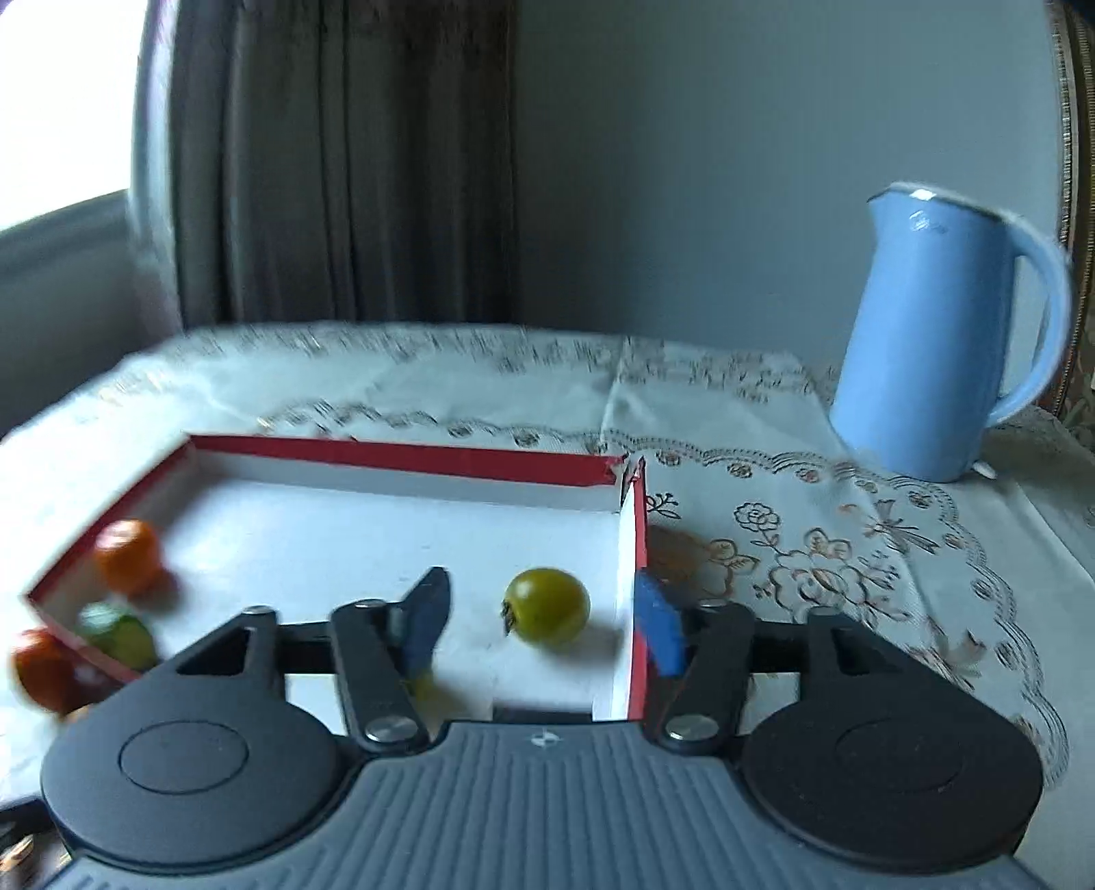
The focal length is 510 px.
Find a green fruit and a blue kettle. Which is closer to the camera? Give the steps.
Green fruit: pixel (545, 606), depth ~ 20.5 cm
Blue kettle: pixel (918, 391), depth ~ 32.1 cm
Comparison: 20.5 < 32.1
Closer: green fruit
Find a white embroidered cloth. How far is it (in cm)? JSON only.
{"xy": [971, 573], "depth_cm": 24.1}
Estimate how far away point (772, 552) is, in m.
0.273
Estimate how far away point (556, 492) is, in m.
0.295
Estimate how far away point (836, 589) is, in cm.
24.2
